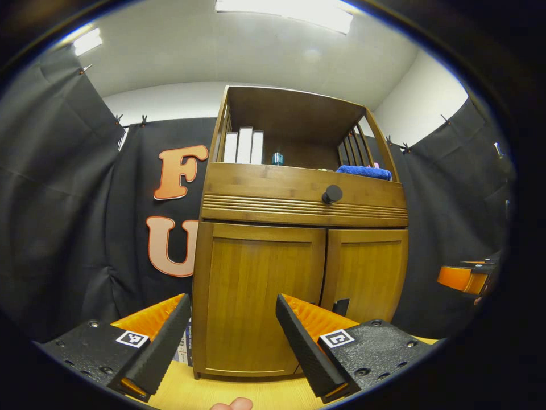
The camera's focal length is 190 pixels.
Measured from the camera, the round dark knob @ column 331, row 195 is 38 centimetres away.
Relative to the blue towel @ column 363, row 171, point column 172, row 171 is further back by 29 centimetres.
The wooden shoe cabinet @ column 300, row 205 has a depth from the camera of 40 centimetres.
In this image, the depth of the small dark handle @ column 340, row 306 is roughly 35 centimetres.
